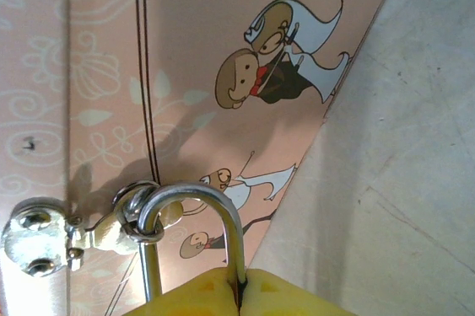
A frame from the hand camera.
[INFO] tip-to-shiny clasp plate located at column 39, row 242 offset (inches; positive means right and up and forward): (-1.7, 1.1, -0.5)
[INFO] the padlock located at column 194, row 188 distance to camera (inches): 3.0
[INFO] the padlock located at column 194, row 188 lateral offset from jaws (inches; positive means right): -0.4
